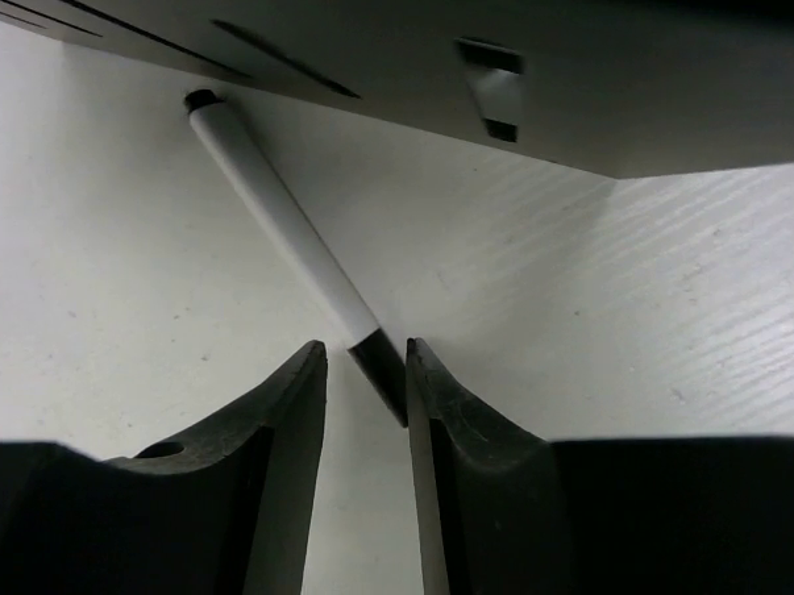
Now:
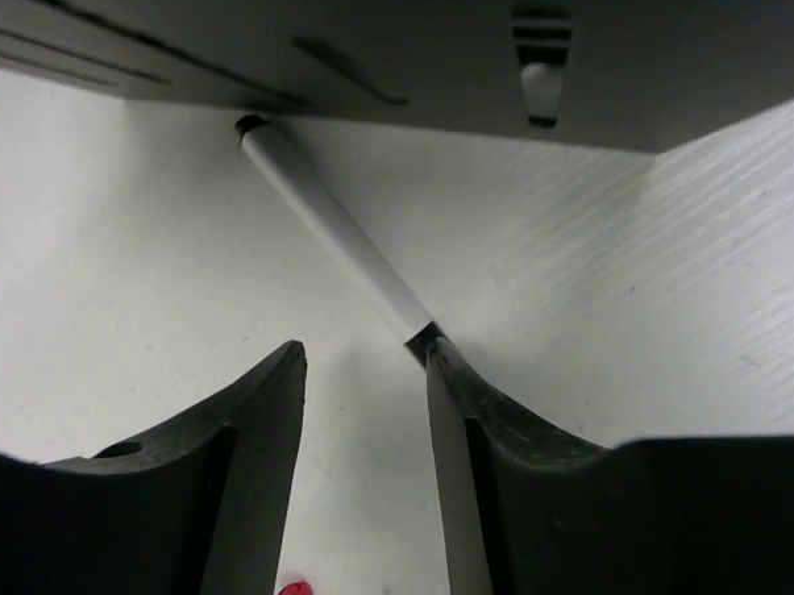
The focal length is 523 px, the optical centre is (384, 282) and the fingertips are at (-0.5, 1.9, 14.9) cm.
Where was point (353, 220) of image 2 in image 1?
[303, 212]
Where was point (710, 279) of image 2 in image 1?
[654, 312]
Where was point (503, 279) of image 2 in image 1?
[450, 288]
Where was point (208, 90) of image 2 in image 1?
[145, 50]
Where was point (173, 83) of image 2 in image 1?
[104, 37]
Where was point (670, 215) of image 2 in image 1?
[624, 241]
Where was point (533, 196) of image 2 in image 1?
[488, 206]
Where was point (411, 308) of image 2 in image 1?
[359, 312]
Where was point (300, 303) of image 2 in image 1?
[243, 294]
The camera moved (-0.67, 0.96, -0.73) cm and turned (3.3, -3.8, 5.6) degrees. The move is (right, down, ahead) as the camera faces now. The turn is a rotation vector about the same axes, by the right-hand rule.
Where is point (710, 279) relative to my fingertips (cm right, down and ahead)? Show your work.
Match in image 1: (654, 312)
Lens distortion: small
Without the rotation = (654, 312) rotated by (-3.3, 3.8, -5.6) degrees = (704, 315)
Shift in y = 315 - 279 = 36 px
Pixels from centre = 315 - 282 = 33 px
Depth = (focal length * move down - pixels from centre * move ahead) / shift = (523 * 0.96 - 33 * (-0.73)) / 36 = (502.08 - (-24.09)) / 36 = 526.17 / 36 = 14.6 cm
Right of the camera = (x - centre x) * depth / focal length = (710 - 384) * 14.6 / 523 = 9.1 cm
Down from the camera = (y - centre y) * depth / focal length = (279 - 282) * 14.6 / 523 = -0.1 cm
Offset = (right, down, depth) - fingertips = (9.1, -0.1, 14.6) - (-0.5, 1.9, 14.9) = (9.6, -2.0, -0.3) cm
Would closing now pinch that exact spot? no
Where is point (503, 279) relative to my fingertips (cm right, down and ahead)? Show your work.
Match in image 1: (450, 288)
Lens distortion: small
Without the rotation = (450, 288) rotated by (-3.3, 3.8, -5.6) degrees = (487, 310)
Shift in y = 310 - 279 = 31 px
Pixels from centre = 310 - 282 = 28 px
Depth = (focal length * move down - pixels from centre * move ahead) / shift = (523 * 0.96 - 28 * (-0.73)) / 31 = (502.08 - (-20.44)) / 31 = 522.52 / 31 = 16.9 cm
Right of the camera = (x - centre x) * depth / focal length = (503 - 384) * 16.9 / 523 = 3.8 cm
Down from the camera = (y - centre y) * depth / focal length = (279 - 282) * 16.9 / 523 = -0.1 cm
Offset = (right, down, depth) - fingertips = (3.8, -0.1, 16.9) - (-0.5, 1.9, 14.9) = (4.3, -2.0, 2.0) cm
Would closing now pinch that exact spot? no
